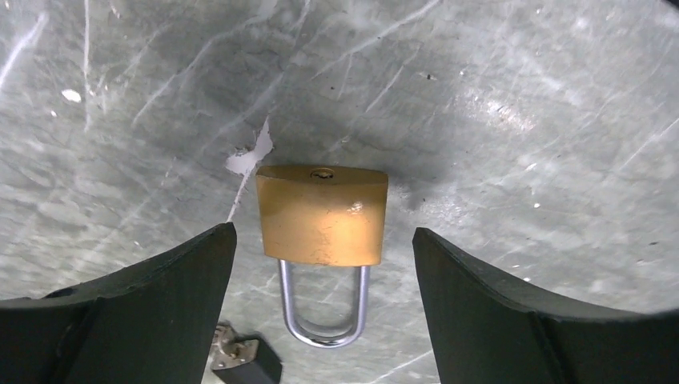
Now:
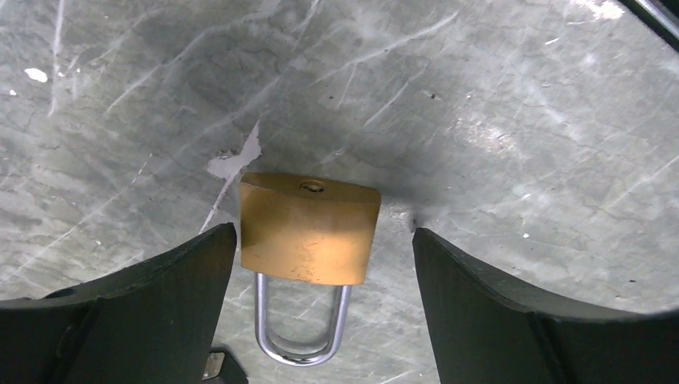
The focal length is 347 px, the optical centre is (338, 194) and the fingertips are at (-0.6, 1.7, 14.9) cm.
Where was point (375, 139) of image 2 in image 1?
[377, 124]
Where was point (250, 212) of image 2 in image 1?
[266, 202]
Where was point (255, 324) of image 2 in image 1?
[283, 310]
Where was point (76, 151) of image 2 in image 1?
[110, 161]
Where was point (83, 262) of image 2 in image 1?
[125, 262]
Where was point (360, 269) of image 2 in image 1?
[375, 248]
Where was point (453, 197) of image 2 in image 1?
[460, 172]
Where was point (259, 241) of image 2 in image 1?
[278, 229]
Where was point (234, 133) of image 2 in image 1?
[246, 130]
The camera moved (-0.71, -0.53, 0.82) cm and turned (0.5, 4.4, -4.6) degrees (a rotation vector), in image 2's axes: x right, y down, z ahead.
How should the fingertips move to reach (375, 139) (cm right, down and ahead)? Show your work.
Match in image 1: (377, 124)
Lens distortion: small
Corrected for the turn = (377, 124) rotated by (-0.5, -4.4, 4.6) degrees = (355, 130)
Shift in x = 355 − 375 = -20 px
Pixels from centre = 355 − 338 = 17 px
Depth = (focal length × move right − pixels from centre × move ahead) ÷ shift = (347 × (-0.71) − 17 × 0.82) ÷ (-20) = (-246.37 − 13.94) ÷ (-20) = -260.31 ÷ (-20) = 13.0 cm
Right of the camera = (x − centre x) × depth ÷ focal length = (375 − 338) × 13.0 ÷ 347 = 1.4 cm
Down from the camera = (y − centre y) × depth ÷ focal length = (139 − 194) × 13.0 ÷ 347 = -2.1 cm
From the fingertips = (right, down, depth) − fingertips = (1.4, -2.1, 13.0) − (-0.6, 1.7, 14.9) = (2.0, -3.8, -1.9) cm
Between the fingers? no
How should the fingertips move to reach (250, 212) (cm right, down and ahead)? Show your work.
Match in image 1: (266, 202)
Lens distortion: small
Corrected for the turn = (266, 202) rotated by (-0.5, -4.4, 4.6) degrees = (237, 198)
Shift in y = 198 − 212 = -14 px
Pixels from centre = 198 − 194 = 4 px
Depth = (focal length × move down − pixels from centre × move ahead) ÷ shift = (347 × (-0.53) − 4 × 0.82) ÷ (-14) = (-183.91 − 3.28) ÷ (-14) = -187.19 ÷ (-14) = 13.4 cm
Right of the camera = (x − centre x) × depth ÷ focal length = (250 − 338) × 13.4 ÷ 347 = -3.4 cm
Down from the camera = (y − centre y) × depth ÷ focal length = (212 − 194) × 13.4 ÷ 347 = 0.7 cm
From the fingertips = (right, down, depth) − fingertips = (-3.4, 0.7, 13.4) − (-0.6, 1.7, 14.9) = (-2.8, -1.0, -1.5) cm
Between the fingers? no
